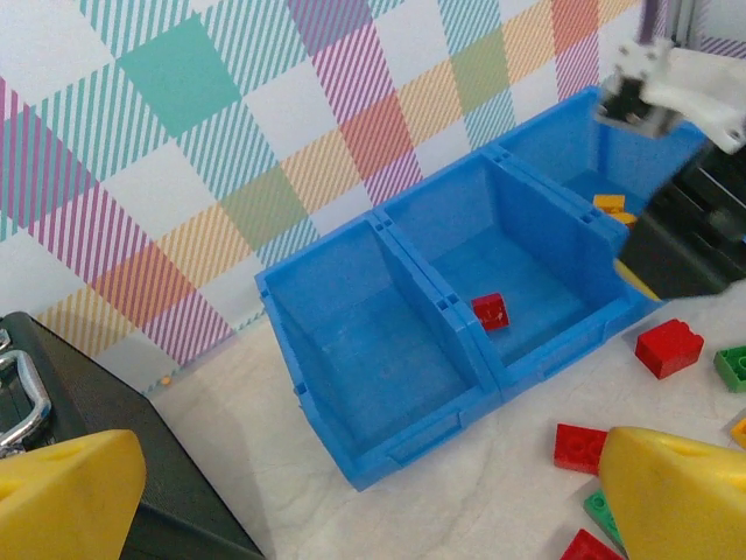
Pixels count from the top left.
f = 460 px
After a vertical flip of this frame, where would the small red brick at (669, 347) appear: left or right?
Answer:
right
To group a napkin with the small red brick at (669, 347), which side of the photo, left or right, should it be placed on?
Answer:
right
